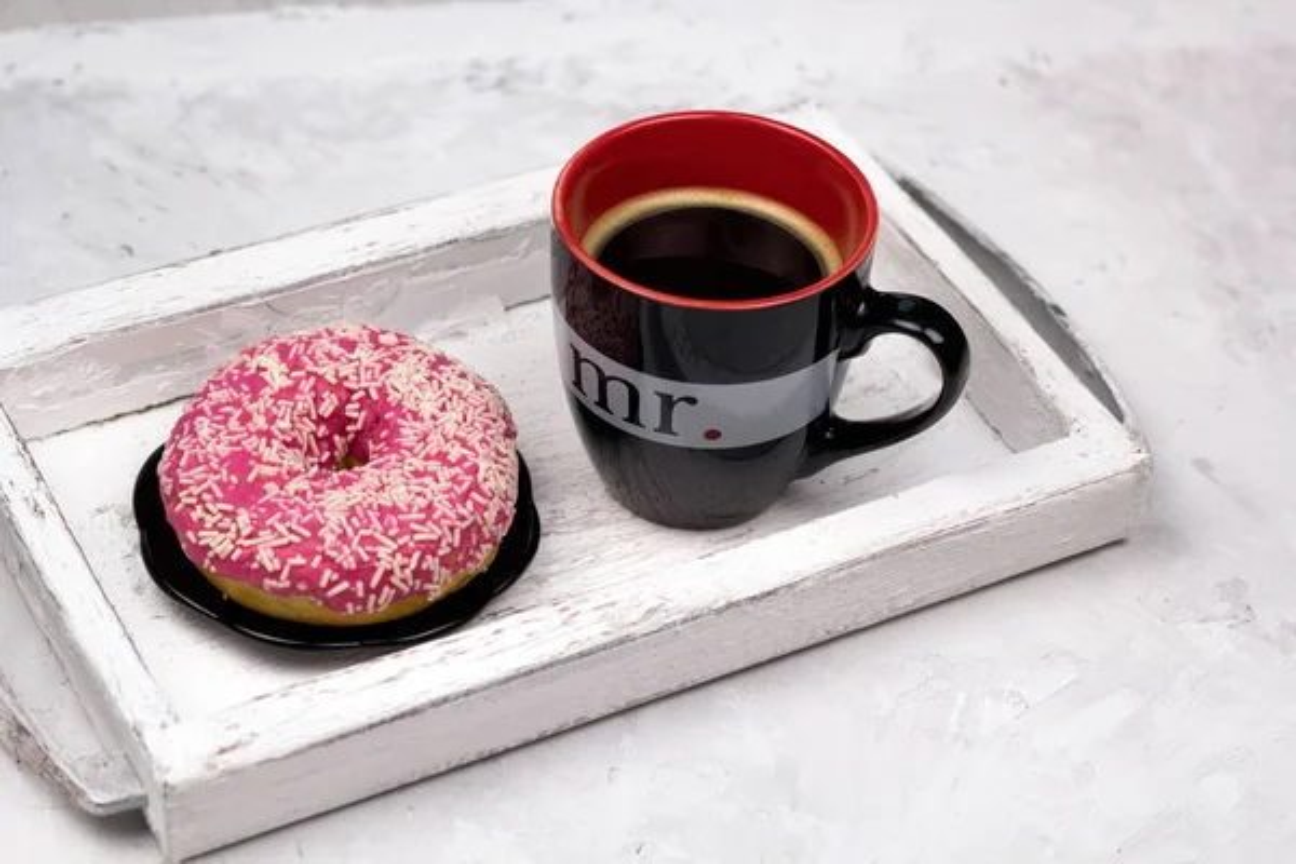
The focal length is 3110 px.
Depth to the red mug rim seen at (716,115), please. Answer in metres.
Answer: 0.830 metres
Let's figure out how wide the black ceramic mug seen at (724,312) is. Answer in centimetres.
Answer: 10.0 centimetres
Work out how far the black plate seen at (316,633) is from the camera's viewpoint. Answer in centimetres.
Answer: 79.6 centimetres
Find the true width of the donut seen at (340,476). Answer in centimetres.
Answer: 9.3 centimetres
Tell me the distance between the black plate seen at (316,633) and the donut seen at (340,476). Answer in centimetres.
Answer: 4.2 centimetres
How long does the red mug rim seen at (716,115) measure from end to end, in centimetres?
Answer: 8.3 centimetres
